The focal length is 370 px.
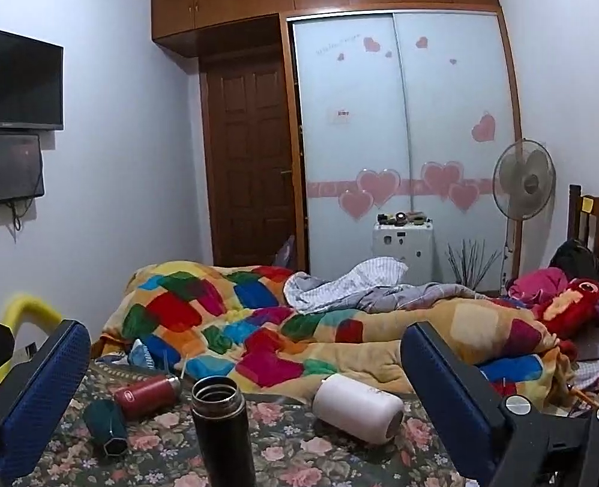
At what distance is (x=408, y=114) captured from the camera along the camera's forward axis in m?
2.170

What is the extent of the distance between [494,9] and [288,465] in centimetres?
269.0

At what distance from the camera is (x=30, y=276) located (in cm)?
132.1

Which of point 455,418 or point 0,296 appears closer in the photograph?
point 455,418

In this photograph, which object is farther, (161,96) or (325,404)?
(161,96)

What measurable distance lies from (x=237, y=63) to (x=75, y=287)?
7.289ft

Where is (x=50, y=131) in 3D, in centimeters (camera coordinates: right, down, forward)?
(-117.0, -52.9, 142.0)

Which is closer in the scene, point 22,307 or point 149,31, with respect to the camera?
point 22,307

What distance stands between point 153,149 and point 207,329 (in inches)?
69.64

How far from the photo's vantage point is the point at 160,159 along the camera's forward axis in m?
2.507

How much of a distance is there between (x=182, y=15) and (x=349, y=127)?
145.6 centimetres

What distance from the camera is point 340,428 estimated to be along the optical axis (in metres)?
0.527

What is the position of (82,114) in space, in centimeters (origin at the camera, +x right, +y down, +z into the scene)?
(-113.4, -68.4, 163.9)

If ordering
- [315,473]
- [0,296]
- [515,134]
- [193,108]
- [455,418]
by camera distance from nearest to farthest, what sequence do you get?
[455,418] → [315,473] → [0,296] → [515,134] → [193,108]

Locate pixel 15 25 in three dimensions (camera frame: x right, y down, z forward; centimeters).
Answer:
(-122.8, -97.3, 107.0)

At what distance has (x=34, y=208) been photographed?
4.418 ft

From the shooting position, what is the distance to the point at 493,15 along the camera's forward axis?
6.227 feet

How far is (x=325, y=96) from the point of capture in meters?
2.242

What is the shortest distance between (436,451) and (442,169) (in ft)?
6.481

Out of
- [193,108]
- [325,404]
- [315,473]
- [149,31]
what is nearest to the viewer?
[315,473]

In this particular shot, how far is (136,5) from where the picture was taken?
6.661ft

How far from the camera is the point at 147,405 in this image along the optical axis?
57.7cm

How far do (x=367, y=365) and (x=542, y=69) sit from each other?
1.839 meters
